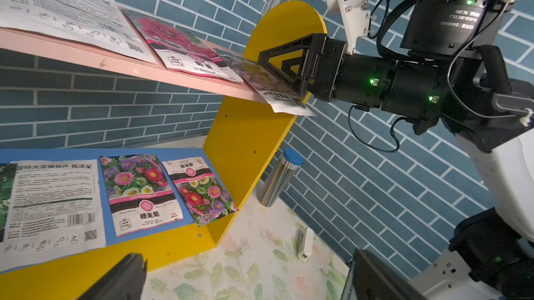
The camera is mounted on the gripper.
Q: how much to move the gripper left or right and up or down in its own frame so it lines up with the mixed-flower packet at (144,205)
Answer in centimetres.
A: left: 18.6, down: 20.4
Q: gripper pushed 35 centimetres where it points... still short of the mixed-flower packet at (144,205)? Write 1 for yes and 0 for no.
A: 0
